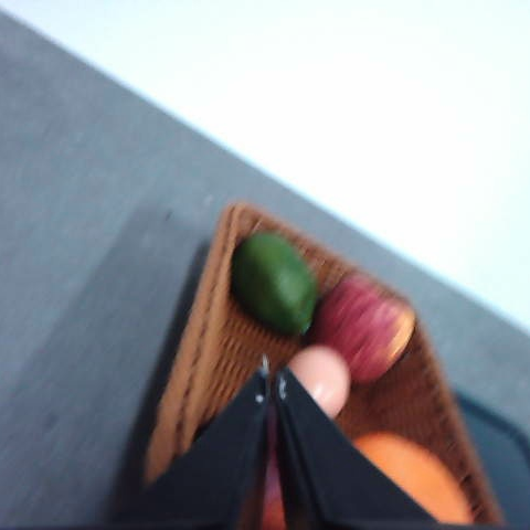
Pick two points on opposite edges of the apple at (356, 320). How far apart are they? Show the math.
True size ≈ 7.1 cm
Endpoints: (328, 293), (398, 360)
Apparent size = √((398 − 328)² + (360 − 293)²) = 97 px
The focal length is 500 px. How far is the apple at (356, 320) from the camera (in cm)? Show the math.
Distance from the camera = focal length × true size ÷ apparent size = 500 × 7.1 ÷ 97 = 36.6 cm
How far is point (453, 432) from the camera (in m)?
0.324
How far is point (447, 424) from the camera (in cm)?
33.0
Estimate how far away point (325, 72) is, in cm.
66.7
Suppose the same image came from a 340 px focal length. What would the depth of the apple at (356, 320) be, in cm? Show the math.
Distance from the camera = focal length × true size ÷ apparent size = 340 × 7.1 ÷ 97 = 24.9 cm
